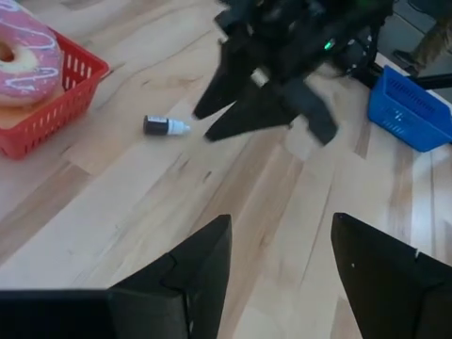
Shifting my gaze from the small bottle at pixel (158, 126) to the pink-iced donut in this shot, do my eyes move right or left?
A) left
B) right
A) left
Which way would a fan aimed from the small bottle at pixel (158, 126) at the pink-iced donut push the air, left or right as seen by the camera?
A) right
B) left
B) left
